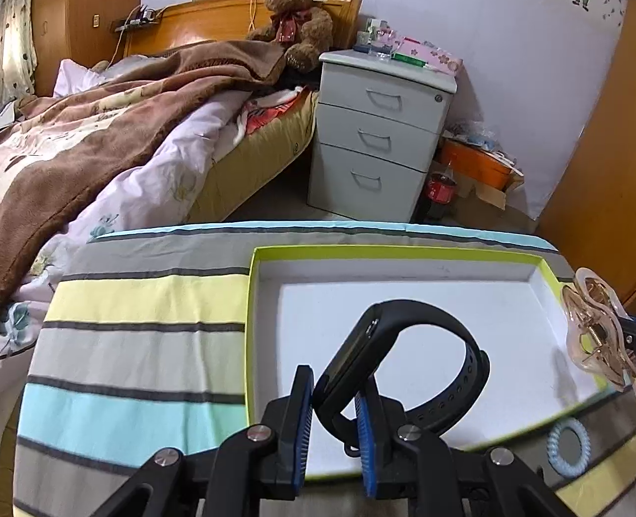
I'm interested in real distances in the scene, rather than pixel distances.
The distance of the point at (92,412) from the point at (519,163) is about 61.2 inches.
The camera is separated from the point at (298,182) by 49.7 inches.
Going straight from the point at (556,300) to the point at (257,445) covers 11.7 inches.
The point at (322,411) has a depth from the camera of 4.0 inches.
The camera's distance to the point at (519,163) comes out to 44.5 inches.
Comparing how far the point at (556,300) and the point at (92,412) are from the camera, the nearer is the point at (92,412).
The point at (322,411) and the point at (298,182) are 48.1 inches apart.
